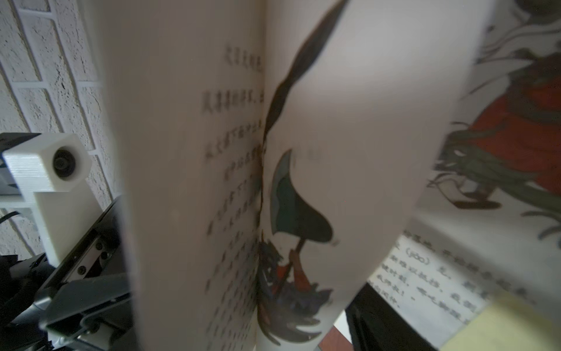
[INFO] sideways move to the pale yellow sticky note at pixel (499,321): Right: 9.9 centimeters.
